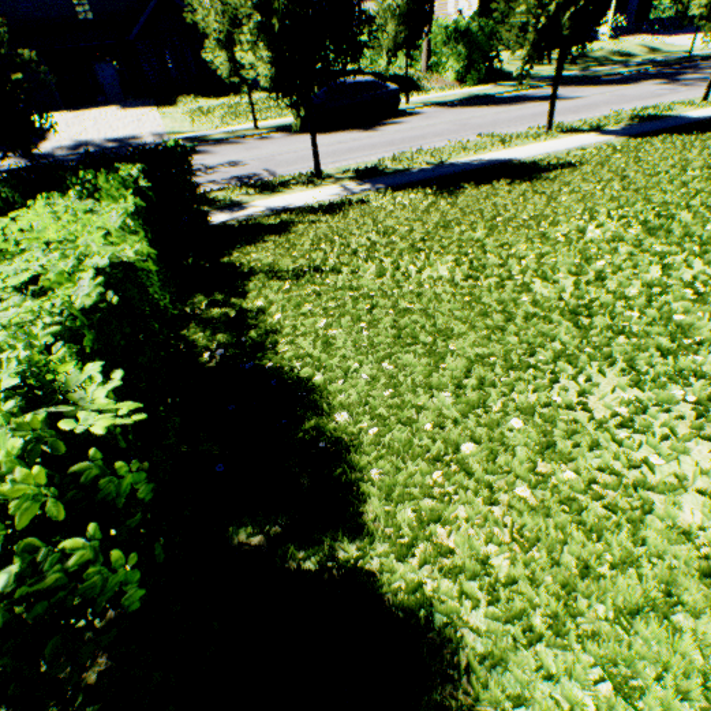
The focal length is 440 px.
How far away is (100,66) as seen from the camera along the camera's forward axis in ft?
105

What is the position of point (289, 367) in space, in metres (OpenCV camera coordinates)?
(-0.60, 0.13, 4.03)

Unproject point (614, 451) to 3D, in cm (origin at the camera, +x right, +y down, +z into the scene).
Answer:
(162, 60, 268)

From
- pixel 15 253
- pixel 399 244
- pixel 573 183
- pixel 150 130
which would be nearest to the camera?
pixel 15 253

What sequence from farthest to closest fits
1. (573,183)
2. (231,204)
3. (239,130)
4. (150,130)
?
(150,130), (239,130), (231,204), (573,183)

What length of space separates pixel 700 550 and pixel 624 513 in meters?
0.34

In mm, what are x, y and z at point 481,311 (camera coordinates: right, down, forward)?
(1249, -418, 4361)

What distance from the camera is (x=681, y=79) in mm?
22275

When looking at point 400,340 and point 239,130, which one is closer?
point 400,340

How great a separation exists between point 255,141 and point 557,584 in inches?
833

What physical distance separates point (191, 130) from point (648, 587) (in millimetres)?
27100

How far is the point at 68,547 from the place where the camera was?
903 mm

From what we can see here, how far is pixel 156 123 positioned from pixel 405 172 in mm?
19305

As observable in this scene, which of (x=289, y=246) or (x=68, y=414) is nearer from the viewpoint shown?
(x=68, y=414)

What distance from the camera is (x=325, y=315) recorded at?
16.2 feet

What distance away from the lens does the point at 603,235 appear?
6.08 meters

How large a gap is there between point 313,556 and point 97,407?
4.56ft

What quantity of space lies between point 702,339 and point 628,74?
3050 cm

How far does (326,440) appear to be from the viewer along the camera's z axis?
3.01 metres

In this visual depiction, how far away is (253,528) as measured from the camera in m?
2.41

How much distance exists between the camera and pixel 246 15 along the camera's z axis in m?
10.6

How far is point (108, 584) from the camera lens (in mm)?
939

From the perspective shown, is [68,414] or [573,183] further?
[573,183]
